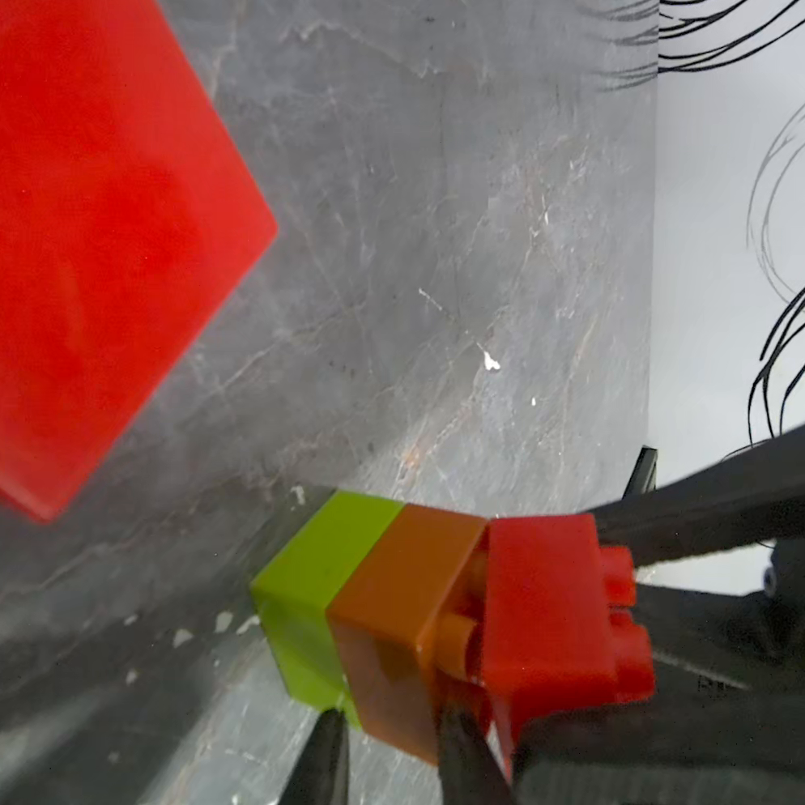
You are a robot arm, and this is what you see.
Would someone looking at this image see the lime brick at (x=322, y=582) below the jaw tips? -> no
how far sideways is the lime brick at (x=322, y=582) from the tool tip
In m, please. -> left 0.013 m
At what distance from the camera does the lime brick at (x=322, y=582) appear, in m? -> 0.103 m
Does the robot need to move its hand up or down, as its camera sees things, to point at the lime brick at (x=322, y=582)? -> up
